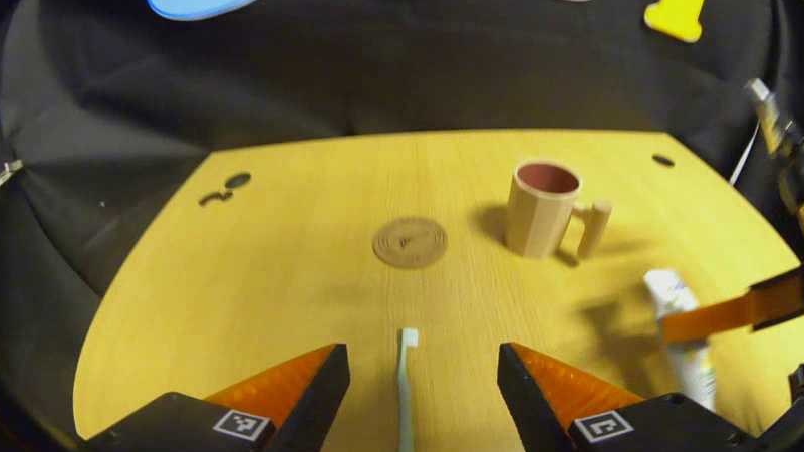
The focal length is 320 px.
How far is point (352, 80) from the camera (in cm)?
52.7
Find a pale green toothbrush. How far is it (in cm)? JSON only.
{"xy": [404, 405], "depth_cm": 22.7}
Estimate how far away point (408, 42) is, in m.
0.468
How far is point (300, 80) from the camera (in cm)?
51.4
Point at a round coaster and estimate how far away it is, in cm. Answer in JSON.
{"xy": [410, 242], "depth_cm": 40.4}
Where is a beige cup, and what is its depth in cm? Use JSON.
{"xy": [539, 209], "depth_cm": 31.4}
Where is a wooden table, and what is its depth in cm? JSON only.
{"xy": [266, 279], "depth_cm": 34.5}
